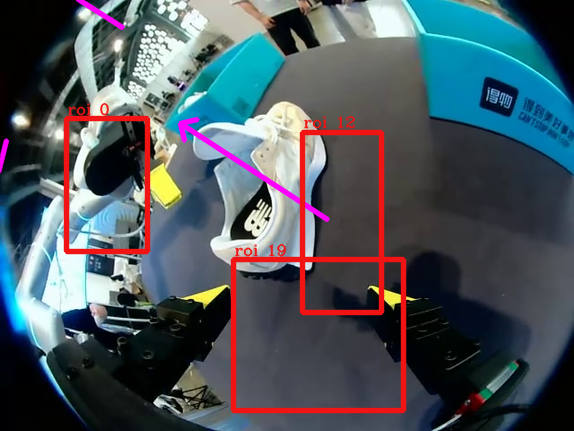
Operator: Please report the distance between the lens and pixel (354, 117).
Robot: About 269 millimetres from the camera.
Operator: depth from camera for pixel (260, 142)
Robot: Looks like 206 millimetres.
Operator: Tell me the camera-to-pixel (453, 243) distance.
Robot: 162 millimetres.
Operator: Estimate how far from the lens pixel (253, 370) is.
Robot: Somewhere near 247 millimetres.
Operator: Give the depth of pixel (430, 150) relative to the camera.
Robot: Depth: 196 millimetres.
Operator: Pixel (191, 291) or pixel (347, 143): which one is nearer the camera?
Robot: It's pixel (347, 143).
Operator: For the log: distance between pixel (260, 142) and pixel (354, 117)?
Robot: About 169 millimetres apart.
